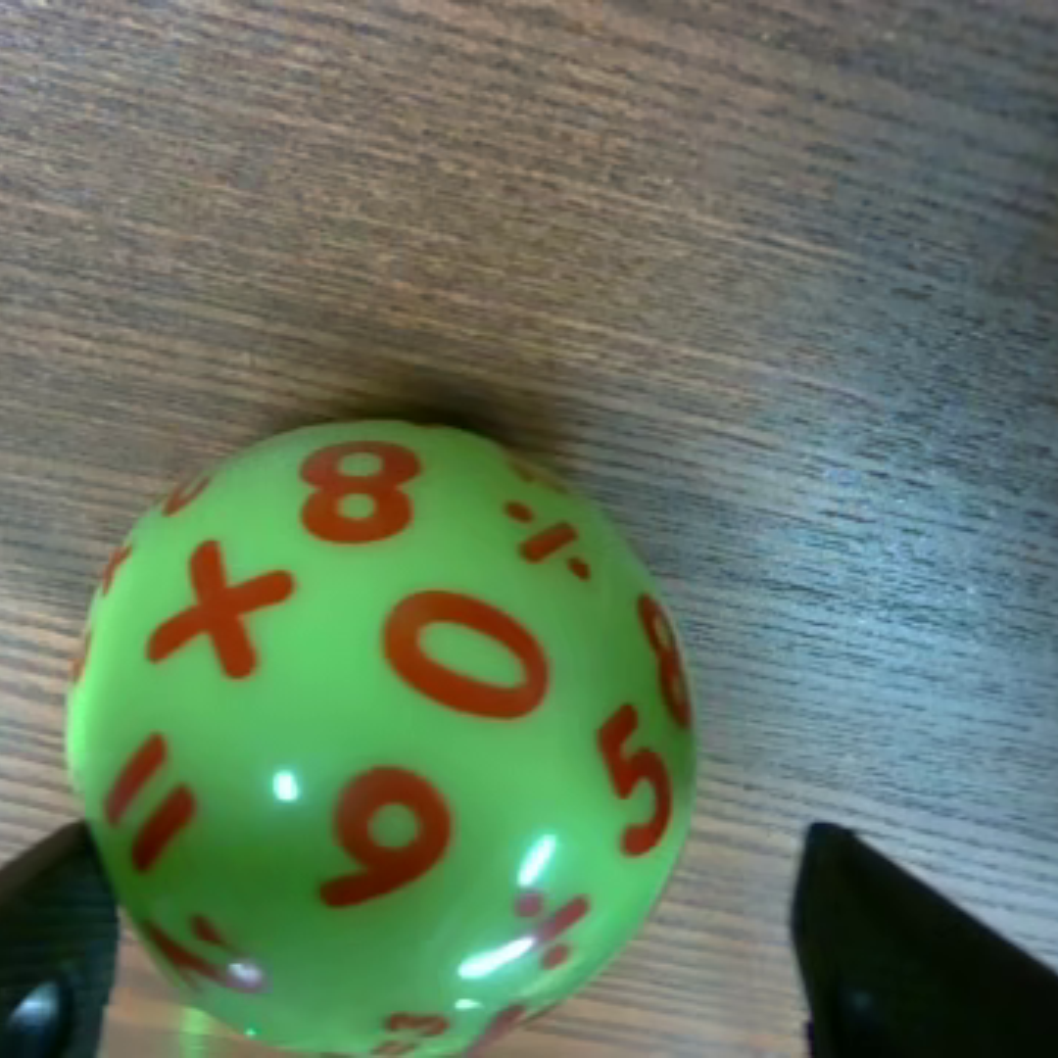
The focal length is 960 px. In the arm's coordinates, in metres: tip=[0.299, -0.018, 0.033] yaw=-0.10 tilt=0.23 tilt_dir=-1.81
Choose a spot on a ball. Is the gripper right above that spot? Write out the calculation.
Ball: pixel (380, 739)
Spot straight below the gripper: (454, 870)
Offset right in the image ≈ -0.006 m
Offset up in the image ≈ 0.024 m
Image right, in the arm's axes = (cos(yaw), sin(yaw)) = (cos(-0.10), sin(-0.10)) = (0.995, -0.100)
Image up, in the arm's axes = (-sin(yaw), cos(yaw)) = (0.100, 0.995)
Move = offset right × image right + offset up × image up = -0.006 × (0.995, -0.100) + 0.024 × (0.100, 0.995) = (-0.004, 0.024) m
Goal = tip + move = (0.299, -0.018) + (-0.004, 0.024) = (0.295, 0.006) m
Length of the move = √((-0.004)² + 0.024²) = 0.024 m
Lined up (within 0.02 m)? 0.024 ≥ 0.02, so no
